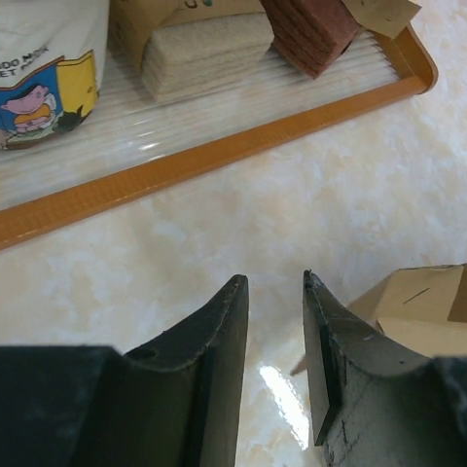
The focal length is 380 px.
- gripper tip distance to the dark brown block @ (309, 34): 26.6 centimeters.
